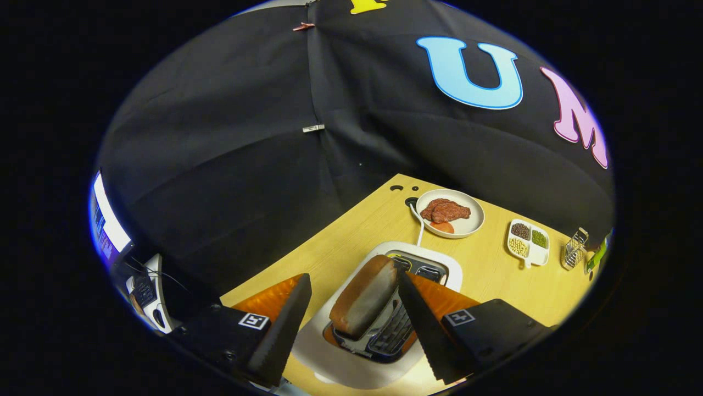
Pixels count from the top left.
Q1. Range to the white toaster @ (439, 269)? Reply in plain English.
A1. Depth: 0.187 m.

Q2. how far is it the spot at (381, 212) to the white toaster @ (439, 269)
Reply in plain English.
A2. About 0.380 m, straight-line.

Q3. How much distance lies between the spot at (253, 141) and the spot at (232, 148), point to point? Reply in plain English.
A3. Just about 0.092 m.

Q4. What's the distance to the spot at (381, 212) from the camera position? Reply in plain English.
A4. Roughly 0.560 m.

Q5. dist the spot at (441, 124) to the spot at (496, 228)? Reply in plain English.
A5. Roughly 0.431 m in a straight line.

